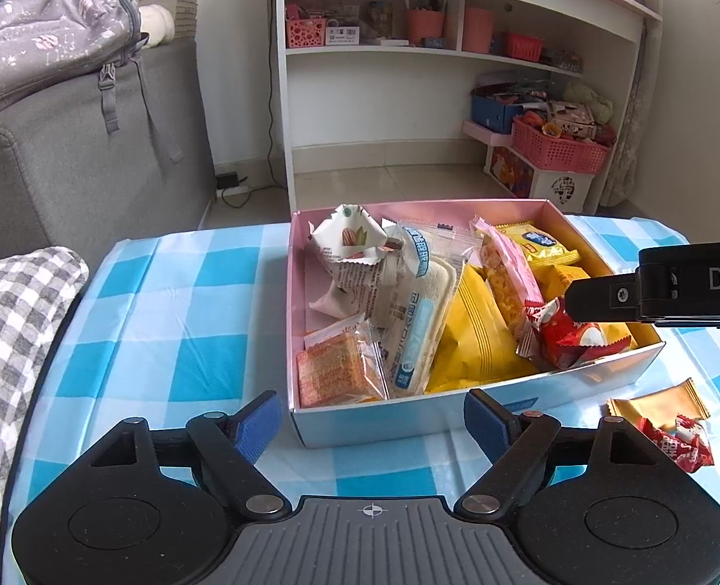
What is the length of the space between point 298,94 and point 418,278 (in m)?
1.070

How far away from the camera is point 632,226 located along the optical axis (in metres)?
0.409

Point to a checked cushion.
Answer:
(13, 341)

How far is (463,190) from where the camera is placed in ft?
3.783

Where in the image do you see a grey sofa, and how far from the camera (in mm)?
[77, 154], 332 mm

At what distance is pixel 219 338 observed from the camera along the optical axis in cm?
26.4

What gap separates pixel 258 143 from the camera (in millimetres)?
1086

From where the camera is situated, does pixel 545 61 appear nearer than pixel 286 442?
No

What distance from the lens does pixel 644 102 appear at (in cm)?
74.8

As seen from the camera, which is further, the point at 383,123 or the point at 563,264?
the point at 383,123

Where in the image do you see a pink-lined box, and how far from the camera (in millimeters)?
[472, 205], 333 millimeters

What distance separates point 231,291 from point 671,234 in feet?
1.899

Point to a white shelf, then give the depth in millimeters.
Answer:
(423, 65), 1049 millimeters

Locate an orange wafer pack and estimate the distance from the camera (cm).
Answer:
(337, 370), 19.5 cm

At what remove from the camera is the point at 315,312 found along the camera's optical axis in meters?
0.280

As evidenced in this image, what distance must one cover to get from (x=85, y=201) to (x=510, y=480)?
0.505 metres

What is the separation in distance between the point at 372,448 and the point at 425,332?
7.6 cm

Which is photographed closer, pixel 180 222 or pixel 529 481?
pixel 529 481

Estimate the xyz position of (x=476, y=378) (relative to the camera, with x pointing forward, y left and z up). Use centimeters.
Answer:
(20.8, -6.9, -5.1)

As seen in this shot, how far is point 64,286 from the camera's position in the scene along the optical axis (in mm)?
263

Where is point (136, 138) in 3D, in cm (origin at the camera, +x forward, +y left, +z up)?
(49.3, 37.2, 25.8)

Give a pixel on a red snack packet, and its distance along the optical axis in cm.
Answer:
(566, 334), 17.7 cm

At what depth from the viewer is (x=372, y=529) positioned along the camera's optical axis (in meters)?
0.053
